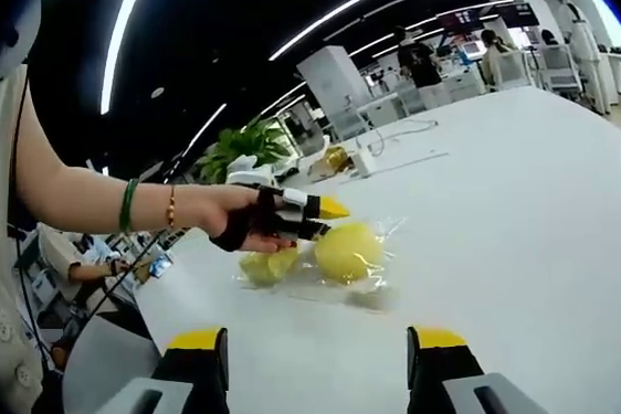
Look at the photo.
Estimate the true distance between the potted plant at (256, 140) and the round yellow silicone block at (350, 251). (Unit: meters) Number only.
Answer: 0.722
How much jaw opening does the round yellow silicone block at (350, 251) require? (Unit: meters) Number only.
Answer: 0.079
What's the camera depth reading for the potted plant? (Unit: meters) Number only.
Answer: 0.825
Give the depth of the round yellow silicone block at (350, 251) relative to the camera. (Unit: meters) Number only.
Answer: 0.259
